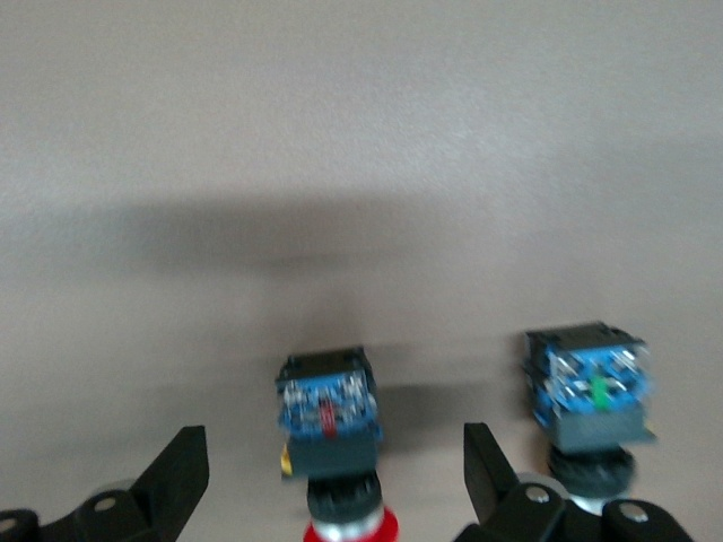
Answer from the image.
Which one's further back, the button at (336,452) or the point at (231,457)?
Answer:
The point at (231,457).
